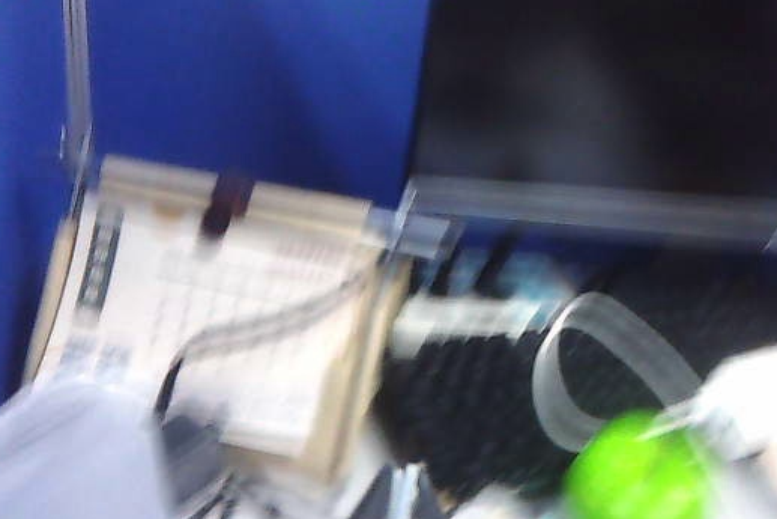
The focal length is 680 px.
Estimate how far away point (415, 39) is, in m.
0.56
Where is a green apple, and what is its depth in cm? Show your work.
Position in the image: (637, 492)
Opposite edges: (565, 486), (711, 486)
Apparent size = 711 - 565 = 146 px
Physical size ≈ 8.0 cm
Depth = focal length · physical size / apparent size = 680 · 8.0 / 146 = 37.3 cm
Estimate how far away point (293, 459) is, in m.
0.40
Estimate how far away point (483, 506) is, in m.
0.34
